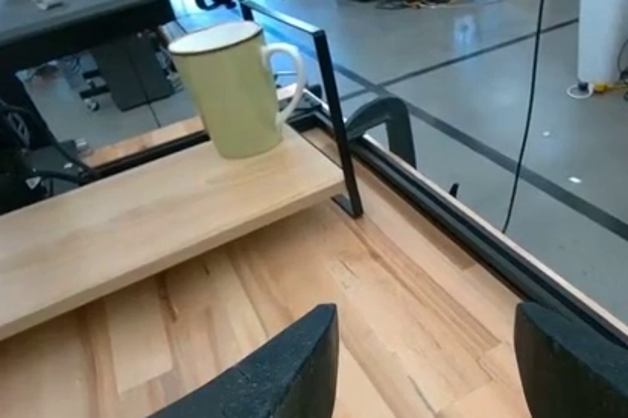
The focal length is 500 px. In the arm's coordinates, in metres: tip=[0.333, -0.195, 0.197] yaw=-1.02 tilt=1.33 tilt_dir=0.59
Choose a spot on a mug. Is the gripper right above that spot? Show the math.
Mug: pixel (222, 53)
Spot straight below the gripper: below the image
Offset right in the image ≈ -0.166 m
Offset up in the image ≈ 0.387 m
Image right, in the arm's axes = (cos(yaw), sin(yaw)) = (cos(-1.02), sin(-1.02)) = (0.523, -0.852)
Image up, in the arm's axes = (-sin(yaw), cos(yaw)) = (0.852, 0.523)
Move = offset right * image right + offset up * image up = -0.166 * (0.523, -0.852) + 0.387 * (0.852, 0.523) = (0.243, 0.344) m
Goal = tip + move = (0.333, -0.195) + (0.243, 0.344) = (0.576, 0.149) m
Distance to move = sqrt(0.243^2 + 0.344^2) = 0.421 m
Lined up (within 0.02 m)? 0.421 >= 0.02, so no
